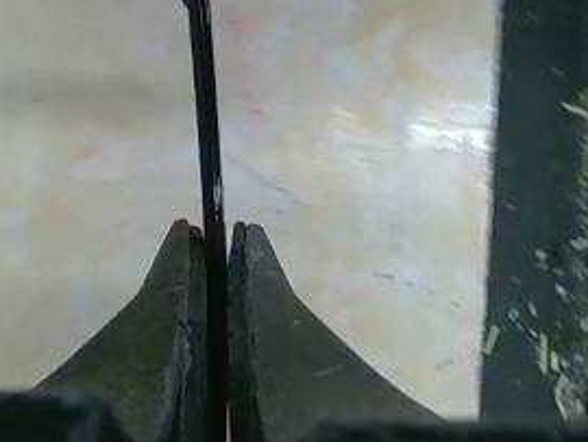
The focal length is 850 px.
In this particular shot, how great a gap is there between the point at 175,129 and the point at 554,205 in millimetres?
128

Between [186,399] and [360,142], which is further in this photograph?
[360,142]

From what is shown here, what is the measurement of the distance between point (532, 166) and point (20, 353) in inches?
7.05

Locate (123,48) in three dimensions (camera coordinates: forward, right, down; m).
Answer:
(0.293, -0.060, -0.061)

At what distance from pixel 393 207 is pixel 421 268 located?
0.071ft

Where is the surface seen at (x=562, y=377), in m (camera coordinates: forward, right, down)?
(0.276, 0.083, 0.048)

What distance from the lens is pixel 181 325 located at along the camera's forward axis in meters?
0.099

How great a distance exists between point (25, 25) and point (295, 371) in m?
0.244

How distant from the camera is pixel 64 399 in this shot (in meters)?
0.035

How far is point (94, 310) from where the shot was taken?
278mm

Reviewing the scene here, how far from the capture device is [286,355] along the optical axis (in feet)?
0.300

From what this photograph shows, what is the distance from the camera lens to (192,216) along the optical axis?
28.4 centimetres

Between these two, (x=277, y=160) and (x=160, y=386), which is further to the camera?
(x=277, y=160)

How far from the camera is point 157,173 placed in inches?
11.26

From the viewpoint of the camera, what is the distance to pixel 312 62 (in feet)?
0.962

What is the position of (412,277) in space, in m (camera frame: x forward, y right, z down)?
(0.279, 0.037, 0.018)

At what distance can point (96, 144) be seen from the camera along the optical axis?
28.7 cm

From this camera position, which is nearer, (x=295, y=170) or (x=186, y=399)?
(x=186, y=399)

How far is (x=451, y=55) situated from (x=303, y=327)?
0.211 m

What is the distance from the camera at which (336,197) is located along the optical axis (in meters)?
0.285

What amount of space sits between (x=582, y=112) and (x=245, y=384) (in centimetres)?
23.7
